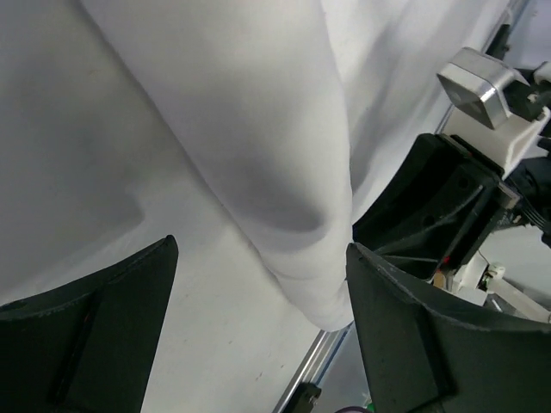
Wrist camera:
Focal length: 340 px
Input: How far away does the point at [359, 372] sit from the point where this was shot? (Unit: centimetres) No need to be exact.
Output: Around 58 cm
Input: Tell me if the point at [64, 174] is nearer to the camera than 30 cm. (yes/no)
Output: Yes
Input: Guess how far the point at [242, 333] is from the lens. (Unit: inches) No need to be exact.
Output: Around 11 in
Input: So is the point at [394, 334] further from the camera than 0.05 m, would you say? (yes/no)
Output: Yes
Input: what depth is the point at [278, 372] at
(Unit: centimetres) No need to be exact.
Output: Around 35 cm
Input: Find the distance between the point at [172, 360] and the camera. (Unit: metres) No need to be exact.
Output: Around 0.22 m
